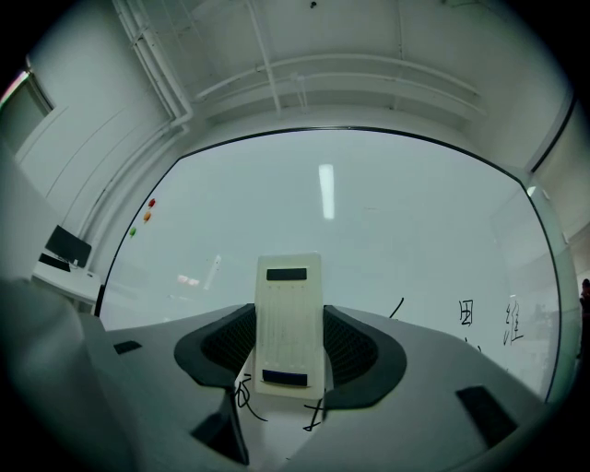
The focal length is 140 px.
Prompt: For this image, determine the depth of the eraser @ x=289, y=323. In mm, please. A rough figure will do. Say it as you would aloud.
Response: eighty-nine millimetres

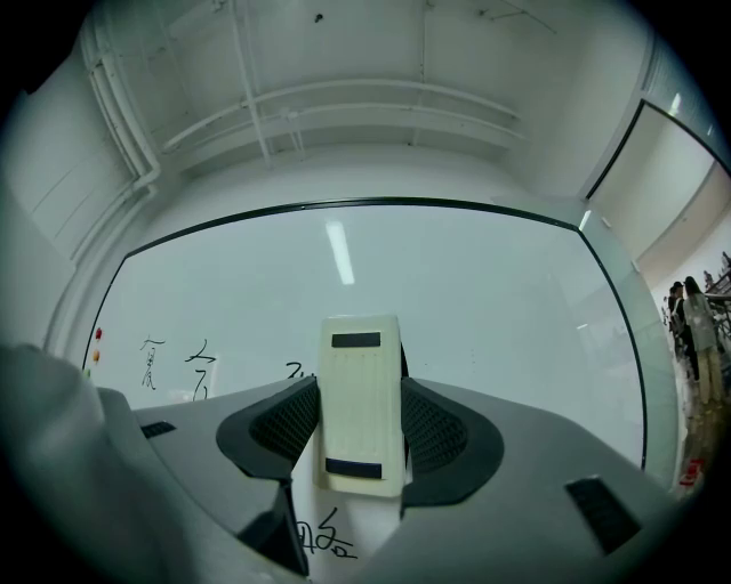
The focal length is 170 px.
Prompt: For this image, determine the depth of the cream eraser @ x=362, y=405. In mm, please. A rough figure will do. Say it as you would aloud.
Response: ninety-six millimetres

